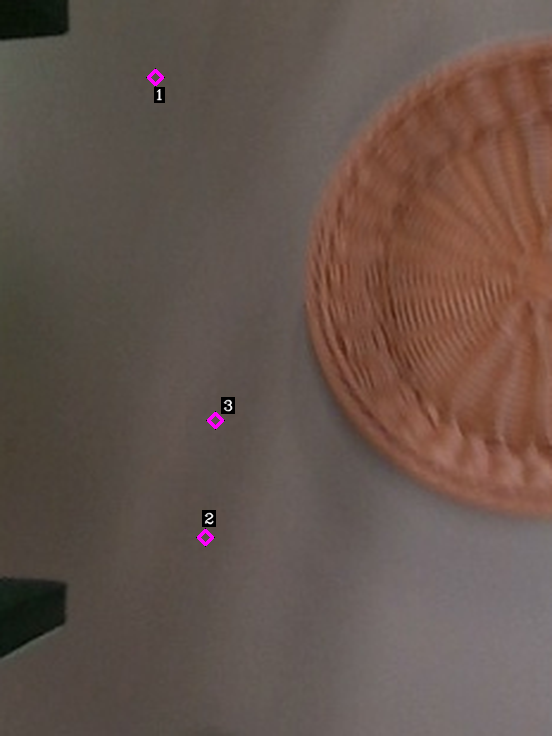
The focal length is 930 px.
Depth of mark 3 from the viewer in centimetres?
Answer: 66 cm.
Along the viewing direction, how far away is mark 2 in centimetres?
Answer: 65 cm.
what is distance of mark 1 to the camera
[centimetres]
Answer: 71 cm.
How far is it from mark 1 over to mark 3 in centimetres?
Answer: 27 cm.
